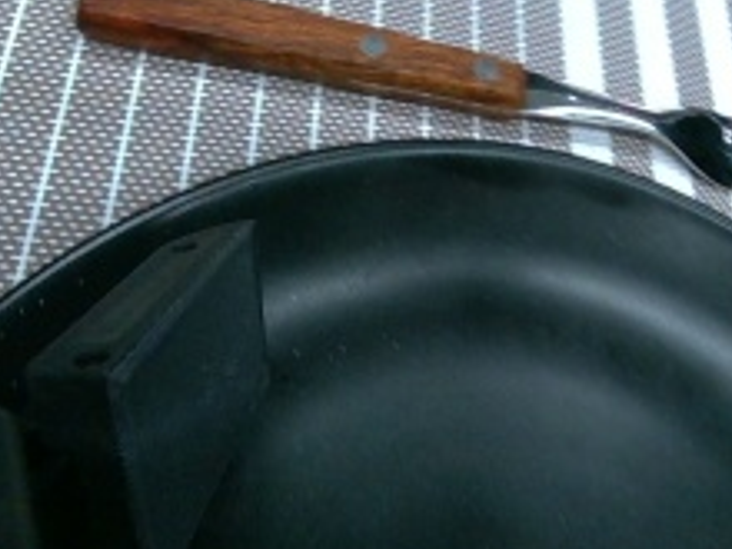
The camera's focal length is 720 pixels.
Tell me how much more distant the plate at 510,430 is than the spot at pixel 88,434.
70 mm

depth of the spot at pixel 500,534
131 mm

From this vantage point, how far off is the wooden-handled fork at 427,74?
162 mm

Tell me how far into the scene the spot at pixel 364,514 sits, measured from the camera.
130 mm

Tell me: the spot at pixel 244,274 or the spot at pixel 390,460, which is nearer the camera?
The spot at pixel 244,274

Looking at this photo, what's the depth of the spot at pixel 91,138?
154 mm

distance from camera to the spot at pixel 577,417?
141 mm

Estimate the true distance between the plate at 510,430 and the wooden-handled fork at 427,74.
81 mm

